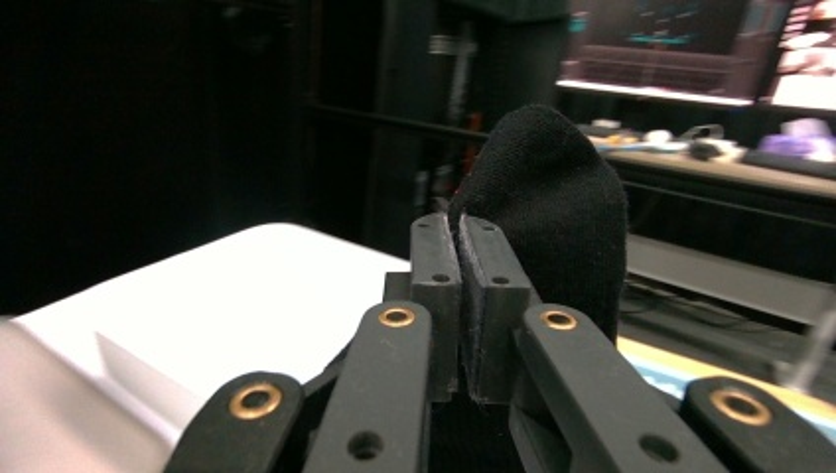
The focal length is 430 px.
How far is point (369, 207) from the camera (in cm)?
163.5
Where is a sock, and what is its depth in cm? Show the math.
Position in the image: (541, 186)
Edge pixels: (480, 153), (623, 261)
Apparent span = sqrt((623 - 480)^2 + (261 - 153)^2) = 179 px
Actual span: about 5.9 cm
Depth = focal length * actual span / apparent span = 430 * 5.9 / 179 = 14.2 cm
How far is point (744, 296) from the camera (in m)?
1.462
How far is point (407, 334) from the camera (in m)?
0.068
